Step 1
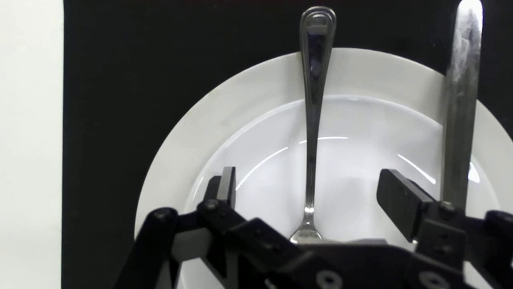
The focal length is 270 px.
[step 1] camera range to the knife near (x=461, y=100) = 15 cm
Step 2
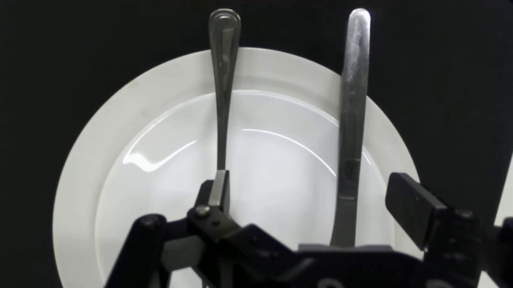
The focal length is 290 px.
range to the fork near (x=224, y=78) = 18 cm
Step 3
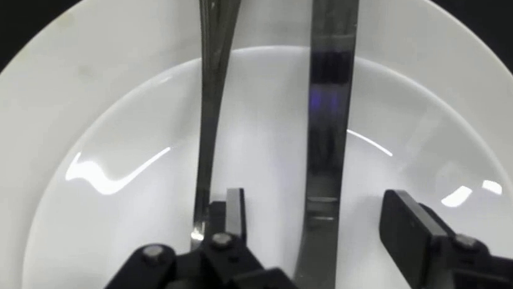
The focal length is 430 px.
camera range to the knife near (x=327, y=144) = 16 cm
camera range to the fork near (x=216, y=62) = 16 cm
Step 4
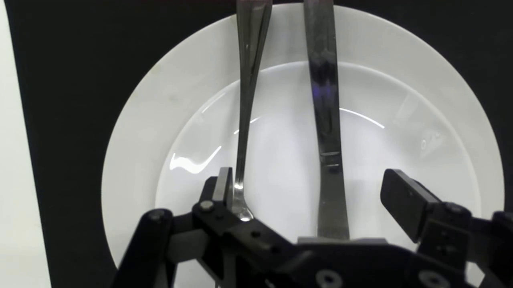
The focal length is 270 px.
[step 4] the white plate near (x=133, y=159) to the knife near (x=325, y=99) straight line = 12 cm
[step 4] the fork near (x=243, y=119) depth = 17 cm
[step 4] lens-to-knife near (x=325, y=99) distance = 16 cm
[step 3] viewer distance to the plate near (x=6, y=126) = 15 cm
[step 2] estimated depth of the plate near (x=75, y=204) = 19 cm
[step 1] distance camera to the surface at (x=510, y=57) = 17 cm
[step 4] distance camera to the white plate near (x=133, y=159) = 17 cm
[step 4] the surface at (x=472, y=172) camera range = 16 cm
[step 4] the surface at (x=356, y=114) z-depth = 17 cm
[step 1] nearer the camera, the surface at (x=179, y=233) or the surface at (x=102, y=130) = The surface at (x=179, y=233)
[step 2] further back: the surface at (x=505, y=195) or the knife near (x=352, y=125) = The surface at (x=505, y=195)
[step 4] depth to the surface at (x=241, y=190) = 18 cm
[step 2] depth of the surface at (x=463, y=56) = 20 cm
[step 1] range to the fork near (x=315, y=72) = 16 cm
